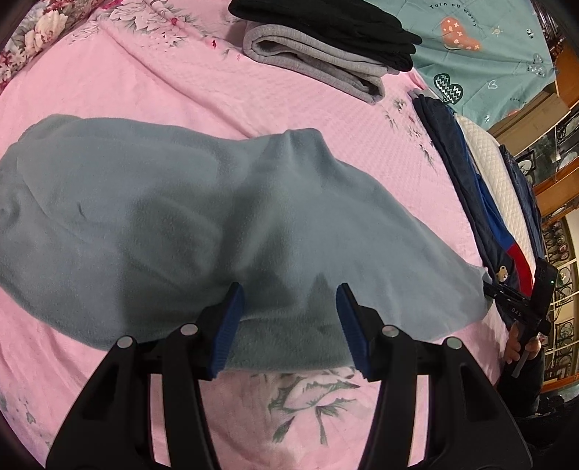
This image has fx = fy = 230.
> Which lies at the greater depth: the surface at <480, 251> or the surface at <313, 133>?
the surface at <480, 251>
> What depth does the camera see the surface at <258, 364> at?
0.108 m
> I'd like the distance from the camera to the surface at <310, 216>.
0.159 m
